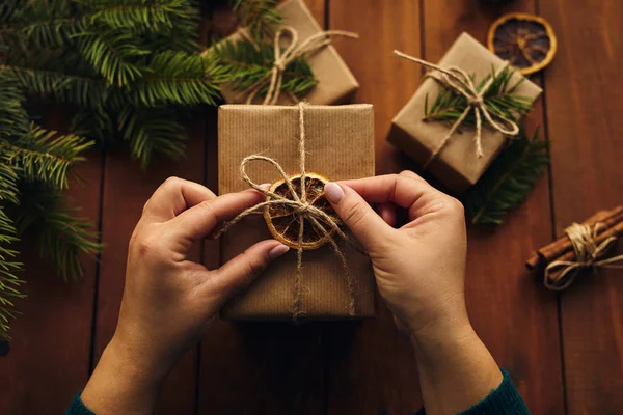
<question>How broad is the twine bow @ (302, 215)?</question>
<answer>7.6 cm</answer>
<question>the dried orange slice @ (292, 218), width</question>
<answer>5.4 cm</answer>
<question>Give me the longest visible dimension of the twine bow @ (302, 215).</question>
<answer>12.2 cm</answer>
